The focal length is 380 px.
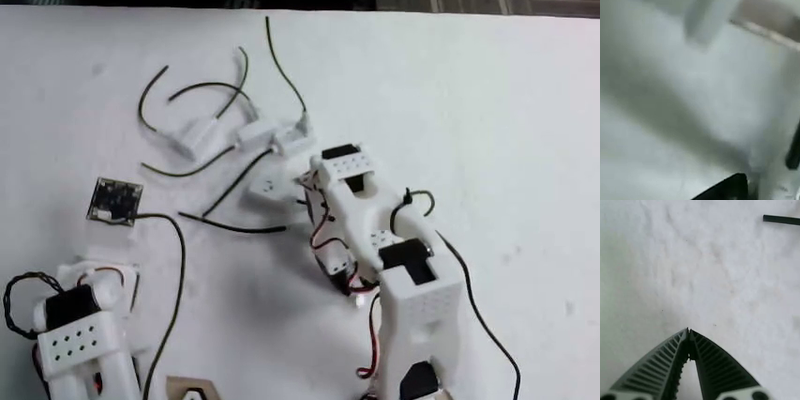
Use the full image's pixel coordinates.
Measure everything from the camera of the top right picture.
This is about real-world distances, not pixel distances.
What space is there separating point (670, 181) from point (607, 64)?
59mm

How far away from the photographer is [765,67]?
0.076 metres

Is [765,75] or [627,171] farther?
[627,171]

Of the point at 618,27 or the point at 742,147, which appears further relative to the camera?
the point at 742,147

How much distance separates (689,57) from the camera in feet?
0.262

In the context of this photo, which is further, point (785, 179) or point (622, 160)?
point (622, 160)

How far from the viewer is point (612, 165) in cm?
13.4

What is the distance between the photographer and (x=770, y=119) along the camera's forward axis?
0.091m

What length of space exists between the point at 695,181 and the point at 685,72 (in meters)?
0.058

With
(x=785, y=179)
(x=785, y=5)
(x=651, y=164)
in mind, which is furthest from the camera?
(x=651, y=164)

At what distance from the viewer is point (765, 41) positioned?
0.072 metres

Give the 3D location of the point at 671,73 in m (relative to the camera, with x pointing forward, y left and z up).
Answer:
(0.085, 0.006, 0.006)

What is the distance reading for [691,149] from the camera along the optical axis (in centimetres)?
11.2

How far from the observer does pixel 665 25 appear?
74 millimetres

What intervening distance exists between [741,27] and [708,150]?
2.04 inches

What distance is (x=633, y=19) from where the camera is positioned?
2.96 inches

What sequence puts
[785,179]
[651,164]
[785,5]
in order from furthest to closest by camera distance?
[651,164] > [785,179] > [785,5]

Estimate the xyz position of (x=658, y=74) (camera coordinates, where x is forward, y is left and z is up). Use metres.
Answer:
(0.087, 0.009, 0.005)

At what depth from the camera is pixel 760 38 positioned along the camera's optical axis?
0.072 m

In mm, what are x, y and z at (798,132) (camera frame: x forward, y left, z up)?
(91, -24, -8)

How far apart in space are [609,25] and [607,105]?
0.030 metres
